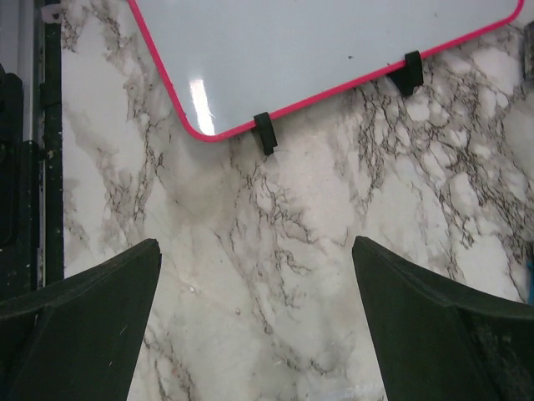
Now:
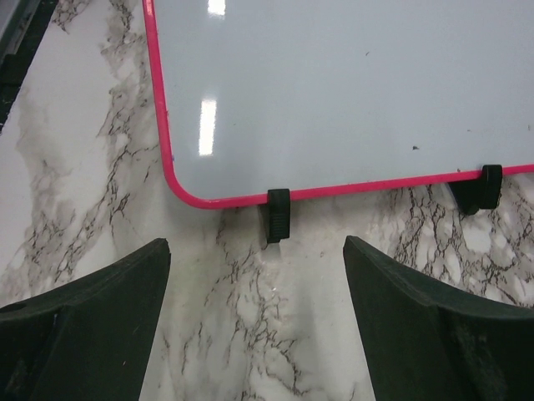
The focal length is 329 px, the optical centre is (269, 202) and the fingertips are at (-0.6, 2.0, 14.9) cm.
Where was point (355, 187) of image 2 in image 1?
[315, 98]
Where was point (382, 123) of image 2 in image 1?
[320, 46]
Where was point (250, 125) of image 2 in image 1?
[229, 76]
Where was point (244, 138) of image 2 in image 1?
[227, 86]
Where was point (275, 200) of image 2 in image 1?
[260, 122]
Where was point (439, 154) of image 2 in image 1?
[369, 57]
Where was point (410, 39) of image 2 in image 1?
out of view
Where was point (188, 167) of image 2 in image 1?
[196, 117]
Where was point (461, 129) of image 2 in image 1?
[380, 32]
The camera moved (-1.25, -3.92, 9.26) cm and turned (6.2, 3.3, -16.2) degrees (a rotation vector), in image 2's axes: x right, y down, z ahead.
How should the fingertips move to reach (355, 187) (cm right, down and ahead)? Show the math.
Same point in image 1: (315, 98)
Lens distortion: small
Without the rotation = (315, 98) rotated by (-6.2, -3.3, 16.2) degrees = (316, 150)
Disparity in x = 316 - 355 = -39 px
Pixels from centre = 316 - 269 = 47 px
Depth = (focal length × move right - pixels from centre × move ahead) / disparity = (329 × (-1.25) - 47 × 9.26) / (-39) = (-411.25 - 435.22) / (-39) = -846.47 / (-39) = 21.7 cm
Right of the camera = (x - centre x) × depth / focal length = (355 - 269) × 21.7 / 329 = 5.7 cm
Down from the camera = (y - centre y) × depth / focal length = (187 - 202) × 21.7 / 329 = -1.0 cm
From the fingertips = (right, down, depth) - fingertips = (5.7, -1.0, 21.7) - (-0.6, 2.0, 14.9) = (6.3, -3.0, 6.8) cm
Would the fingertips close on that exact spot? no
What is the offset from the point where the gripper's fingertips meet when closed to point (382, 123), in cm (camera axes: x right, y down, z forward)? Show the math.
Same point in image 1: (320, 46)
Lens distortion: small
Without the rotation = (320, 46) rotated by (-6.2, -3.3, 16.2) degrees = (334, 105)
Disparity in x = 334 - 382 = -48 px
Pixels from centre = 334 - 269 = 65 px
Depth = (focal length × move right - pixels from centre × move ahead) / disparity = (329 × (-1.25) - 65 × 9.26) / (-48) = (-411.25 - 601.9) / (-48) = -1013.15 / (-48) = 21.1 cm
Right of the camera = (x - centre x) × depth / focal length = (382 - 269) × 21.1 / 329 = 7.2 cm
Down from the camera = (y - centre y) × depth / focal length = (123 - 202) × 21.1 / 329 = -5.1 cm
From the fingertips = (right, down, depth) - fingertips = (7.2, -5.1, 21.1) - (-0.6, 2.0, 14.9) = (7.8, -7.1, 6.2) cm
Would the fingertips close on that exact spot? no
